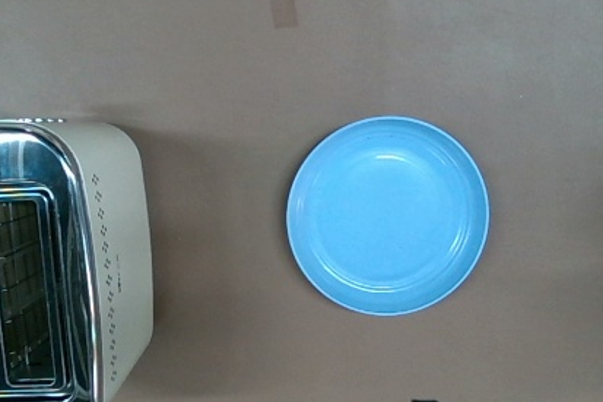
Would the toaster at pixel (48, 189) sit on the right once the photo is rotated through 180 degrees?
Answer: yes
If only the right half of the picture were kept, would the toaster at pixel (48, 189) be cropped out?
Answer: yes
